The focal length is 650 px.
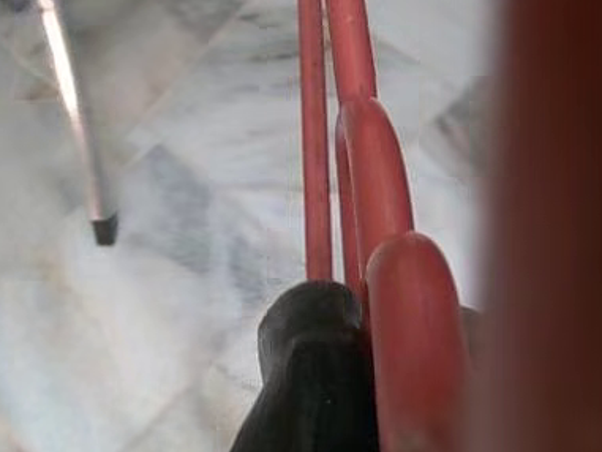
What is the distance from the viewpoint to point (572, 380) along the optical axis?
0.277 ft

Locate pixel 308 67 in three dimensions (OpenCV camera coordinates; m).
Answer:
(0.002, -0.046, 0.191)

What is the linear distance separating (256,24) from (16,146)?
370 millimetres

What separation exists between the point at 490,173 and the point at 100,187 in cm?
47.6

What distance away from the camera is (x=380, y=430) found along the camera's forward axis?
6.8 cm

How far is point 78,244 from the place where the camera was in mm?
805

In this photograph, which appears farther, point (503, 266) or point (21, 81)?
point (21, 81)

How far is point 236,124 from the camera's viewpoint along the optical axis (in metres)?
0.861

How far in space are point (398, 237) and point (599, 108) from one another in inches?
1.71

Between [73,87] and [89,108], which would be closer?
[73,87]

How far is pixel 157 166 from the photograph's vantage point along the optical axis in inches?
33.22

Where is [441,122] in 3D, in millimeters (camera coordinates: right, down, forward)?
(183, -133, 835)

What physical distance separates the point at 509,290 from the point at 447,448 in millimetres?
40

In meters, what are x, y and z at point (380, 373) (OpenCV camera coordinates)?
(0.009, 0.017, 0.073)

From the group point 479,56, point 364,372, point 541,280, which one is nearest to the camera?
point 364,372

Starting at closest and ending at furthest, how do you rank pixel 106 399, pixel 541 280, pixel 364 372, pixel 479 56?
pixel 364 372 → pixel 541 280 → pixel 106 399 → pixel 479 56

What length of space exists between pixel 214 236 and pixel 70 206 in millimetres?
196

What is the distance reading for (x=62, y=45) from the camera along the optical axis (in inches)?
27.58

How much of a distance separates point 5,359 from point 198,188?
30.2 cm

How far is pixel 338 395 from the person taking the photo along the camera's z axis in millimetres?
71

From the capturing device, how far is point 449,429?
6.7 centimetres

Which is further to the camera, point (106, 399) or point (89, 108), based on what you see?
point (89, 108)

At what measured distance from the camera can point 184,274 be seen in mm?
772
